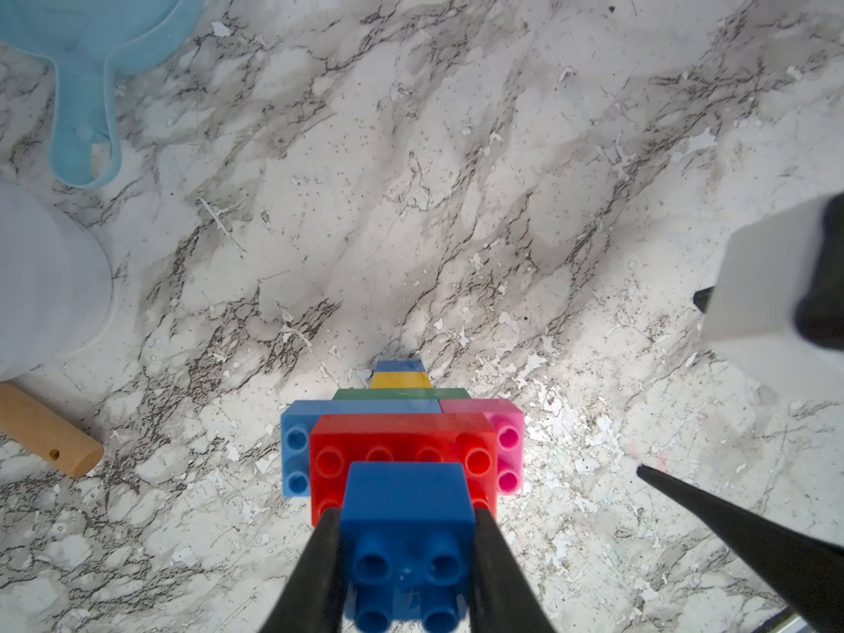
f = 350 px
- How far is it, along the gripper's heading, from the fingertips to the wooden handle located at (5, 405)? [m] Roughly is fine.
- Approx. 0.12 metres
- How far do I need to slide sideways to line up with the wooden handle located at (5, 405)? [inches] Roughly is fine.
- 10 inches to the left
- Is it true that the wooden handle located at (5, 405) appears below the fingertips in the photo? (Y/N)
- N
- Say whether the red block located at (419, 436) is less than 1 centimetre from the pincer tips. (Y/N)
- N
